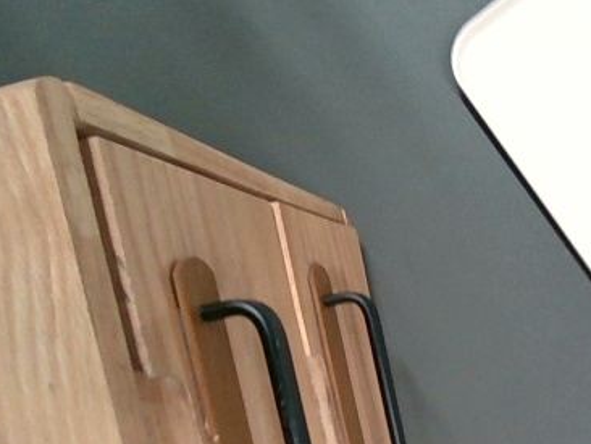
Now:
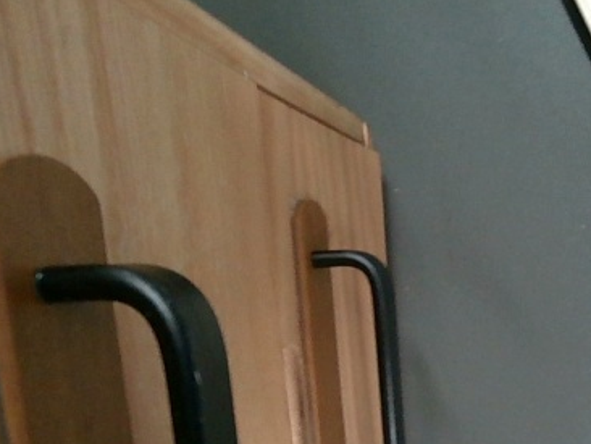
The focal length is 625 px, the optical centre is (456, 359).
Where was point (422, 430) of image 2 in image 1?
[414, 423]
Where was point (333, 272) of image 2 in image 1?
[337, 308]
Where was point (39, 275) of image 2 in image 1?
[201, 309]
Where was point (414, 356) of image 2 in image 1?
[401, 368]
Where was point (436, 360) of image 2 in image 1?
[417, 369]
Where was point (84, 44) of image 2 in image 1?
[199, 200]
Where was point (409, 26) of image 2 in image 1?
[365, 139]
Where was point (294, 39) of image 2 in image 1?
[287, 159]
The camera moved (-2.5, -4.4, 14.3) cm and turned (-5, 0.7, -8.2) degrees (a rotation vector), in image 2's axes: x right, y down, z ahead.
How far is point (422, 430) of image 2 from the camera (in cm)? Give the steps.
In image 1: (414, 423)
Lens distortion: small
Without the rotation = (414, 423) rotated by (5, -0.7, 8.2) degrees = (402, 361)
Disparity in y = 361 − 430 = -69 px
Pixels from centre = 361 − 359 = 2 px
Depth = (focal length × move down − pixels from centre × move ahead) ÷ disparity = (625 × (-4.4) − 2 × 14.3) ÷ (-69) = (-2750 − 28.6) ÷ (-69) = -2778.6 ÷ (-69) = 40.3 cm
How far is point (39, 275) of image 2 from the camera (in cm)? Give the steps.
In image 1: (201, 309)
Lens distortion: small
Without the rotation = (201, 309) rotated by (5, -0.7, 8.2) degrees = (202, 216)
Disparity in x = 202 − 39 = 163 px
Pixels from centre = 202 − 456 = -254 px
Depth = (focal length × move right − pixels from centre × move ahead) ÷ disparity = (625 × (-2.5) − (-254) × 14.3) ÷ 163 = (-1562.5 − (-3632.2)) ÷ 163 = 2069.7 ÷ 163 = 12.7 cm
